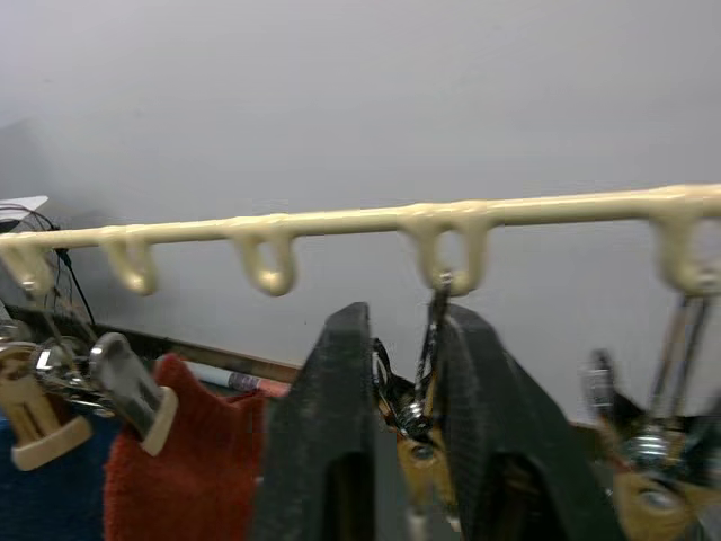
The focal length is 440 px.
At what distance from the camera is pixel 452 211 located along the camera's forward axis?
9.8 centimetres

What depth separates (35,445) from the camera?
0.383 ft

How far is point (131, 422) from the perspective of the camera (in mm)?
117

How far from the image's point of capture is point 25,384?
0.11 meters

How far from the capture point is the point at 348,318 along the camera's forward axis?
0.298ft

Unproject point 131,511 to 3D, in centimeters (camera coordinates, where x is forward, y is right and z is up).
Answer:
(11.2, -6.0, -6.3)

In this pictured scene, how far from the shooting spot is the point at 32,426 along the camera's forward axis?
0.381ft

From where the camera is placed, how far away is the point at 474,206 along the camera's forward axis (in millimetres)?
99

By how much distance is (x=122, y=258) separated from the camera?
11.3 cm

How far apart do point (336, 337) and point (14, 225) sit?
103.7cm

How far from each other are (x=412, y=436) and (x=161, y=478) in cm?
7.8

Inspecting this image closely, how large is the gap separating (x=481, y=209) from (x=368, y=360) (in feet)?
0.15

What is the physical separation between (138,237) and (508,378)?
94 mm

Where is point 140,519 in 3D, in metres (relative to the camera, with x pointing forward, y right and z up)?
(0.114, -0.058, -0.066)

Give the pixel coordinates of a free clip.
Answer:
(427,358)

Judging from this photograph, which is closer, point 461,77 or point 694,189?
point 694,189
